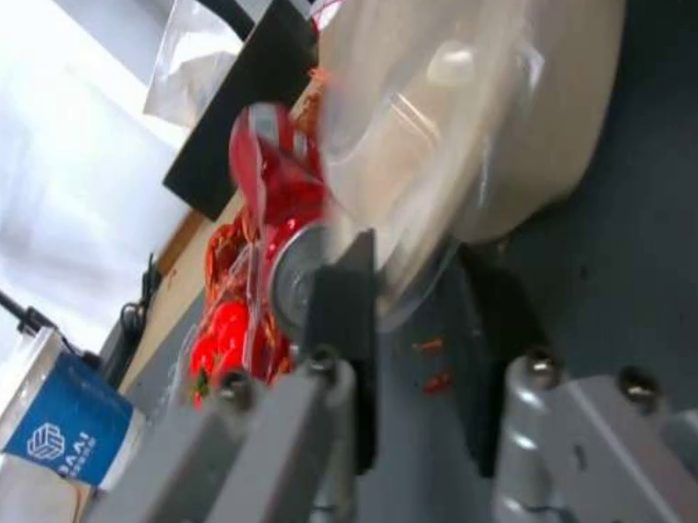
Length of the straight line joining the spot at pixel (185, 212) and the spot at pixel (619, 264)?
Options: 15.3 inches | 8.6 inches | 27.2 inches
27.2 inches

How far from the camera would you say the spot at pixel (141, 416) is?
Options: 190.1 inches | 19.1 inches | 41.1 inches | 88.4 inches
19.1 inches

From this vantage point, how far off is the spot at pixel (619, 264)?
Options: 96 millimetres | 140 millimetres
140 millimetres

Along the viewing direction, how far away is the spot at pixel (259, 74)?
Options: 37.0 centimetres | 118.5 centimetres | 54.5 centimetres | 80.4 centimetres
54.5 centimetres

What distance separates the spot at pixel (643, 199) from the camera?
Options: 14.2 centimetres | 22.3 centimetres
14.2 centimetres

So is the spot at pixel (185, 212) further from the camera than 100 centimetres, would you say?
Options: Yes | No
No

